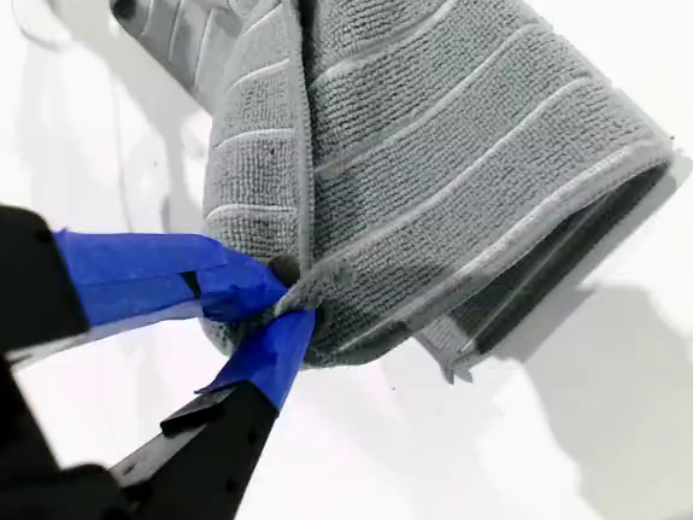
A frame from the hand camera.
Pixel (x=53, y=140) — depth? From the lens, pixel (x=53, y=140) is about 45.7 centimeters away.
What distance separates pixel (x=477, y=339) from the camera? In camera coordinates, pixel (x=477, y=339) has a depth of 20.2 centimeters.
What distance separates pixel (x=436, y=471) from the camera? The estimated depth of pixel (x=436, y=471) from the camera is 23.7 centimeters.
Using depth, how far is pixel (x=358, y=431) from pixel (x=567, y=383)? distance from pixel (x=358, y=431) to pixel (x=567, y=383) is roughly 11.1 centimeters
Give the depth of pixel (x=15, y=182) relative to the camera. Pixel (x=15, y=182) sits 54.2 centimeters from the camera.
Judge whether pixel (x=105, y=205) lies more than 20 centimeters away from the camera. Yes.
